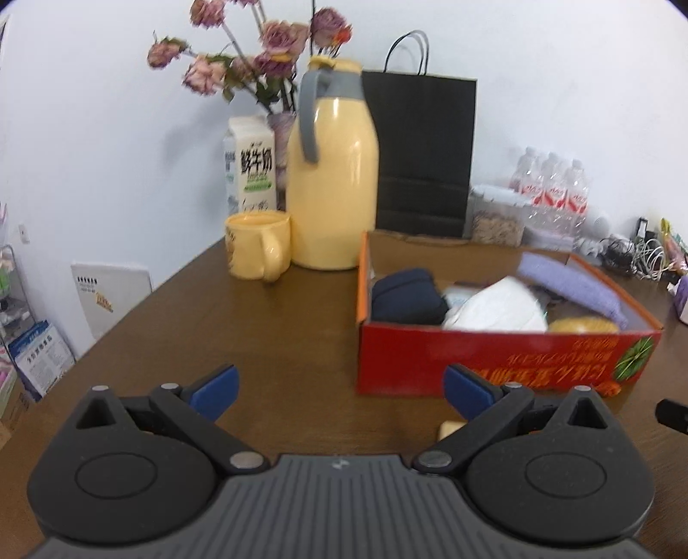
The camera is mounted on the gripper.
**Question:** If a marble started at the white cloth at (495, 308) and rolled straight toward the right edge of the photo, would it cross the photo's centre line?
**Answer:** No.

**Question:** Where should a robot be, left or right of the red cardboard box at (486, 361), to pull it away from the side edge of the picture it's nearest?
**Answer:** Left.

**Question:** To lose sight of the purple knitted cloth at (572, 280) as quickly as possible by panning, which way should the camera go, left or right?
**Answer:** Left.

